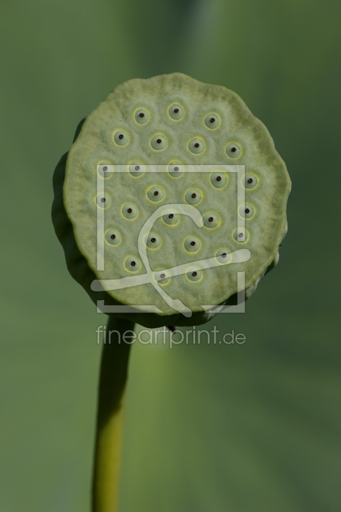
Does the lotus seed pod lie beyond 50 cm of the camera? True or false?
false
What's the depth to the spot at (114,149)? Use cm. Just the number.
31.0
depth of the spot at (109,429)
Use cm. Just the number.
34.3
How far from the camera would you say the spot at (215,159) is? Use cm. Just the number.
31.6
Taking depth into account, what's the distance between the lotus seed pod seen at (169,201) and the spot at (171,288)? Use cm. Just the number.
3.5
